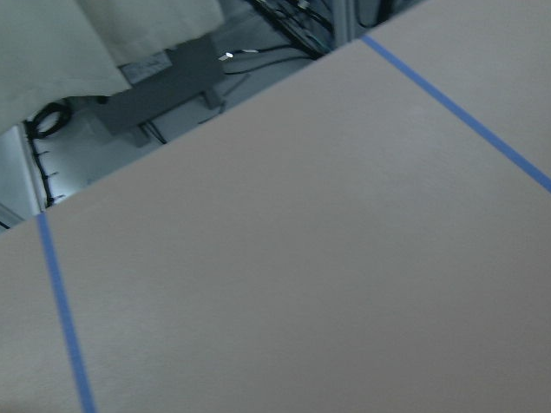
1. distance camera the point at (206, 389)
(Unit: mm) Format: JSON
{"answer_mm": 301}
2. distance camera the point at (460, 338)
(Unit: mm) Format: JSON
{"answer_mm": 283}
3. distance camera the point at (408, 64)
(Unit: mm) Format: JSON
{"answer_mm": 422}
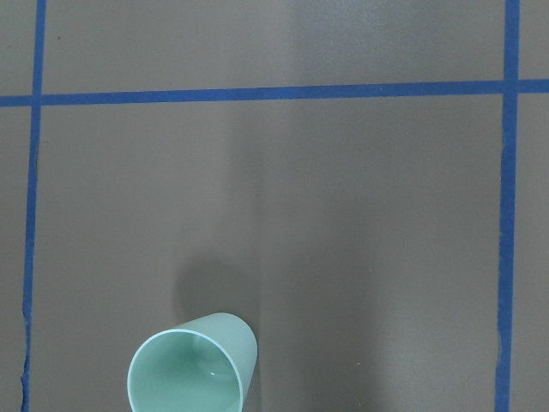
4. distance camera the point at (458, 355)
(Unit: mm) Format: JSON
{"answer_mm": 298}
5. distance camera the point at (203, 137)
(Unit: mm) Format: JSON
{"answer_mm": 338}
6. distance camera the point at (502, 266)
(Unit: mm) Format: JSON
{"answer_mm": 293}
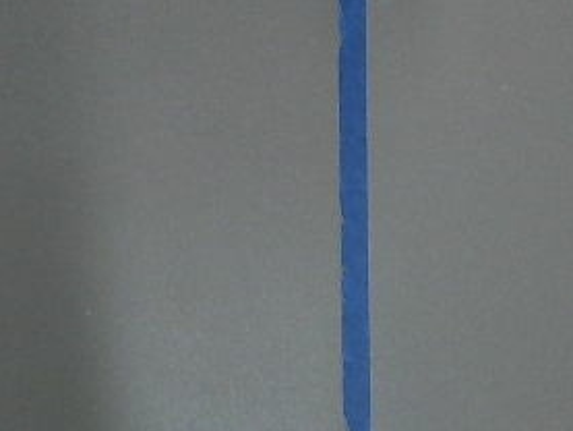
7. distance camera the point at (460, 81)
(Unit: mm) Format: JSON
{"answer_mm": 352}
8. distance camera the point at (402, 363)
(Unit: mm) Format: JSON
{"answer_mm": 362}
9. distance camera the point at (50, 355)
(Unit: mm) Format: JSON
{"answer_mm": 347}
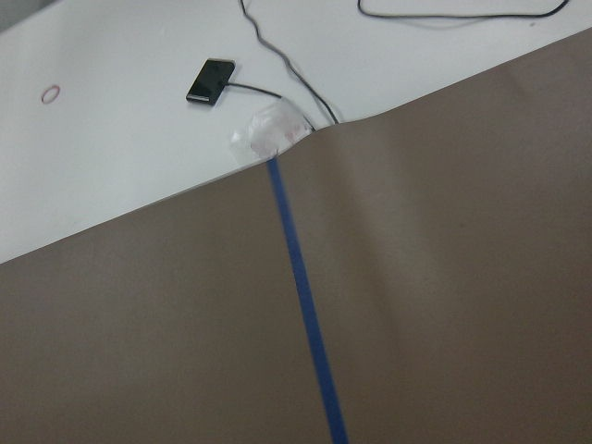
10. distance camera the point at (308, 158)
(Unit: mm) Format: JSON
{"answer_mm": 347}
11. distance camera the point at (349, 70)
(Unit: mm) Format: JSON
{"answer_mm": 482}
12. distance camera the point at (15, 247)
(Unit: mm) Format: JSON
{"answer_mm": 543}
